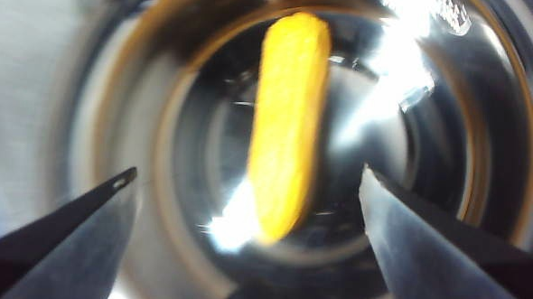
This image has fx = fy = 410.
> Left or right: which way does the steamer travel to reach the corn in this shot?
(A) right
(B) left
(B)
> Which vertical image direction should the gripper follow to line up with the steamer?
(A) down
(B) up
(B)
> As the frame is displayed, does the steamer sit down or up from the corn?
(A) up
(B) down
(A)
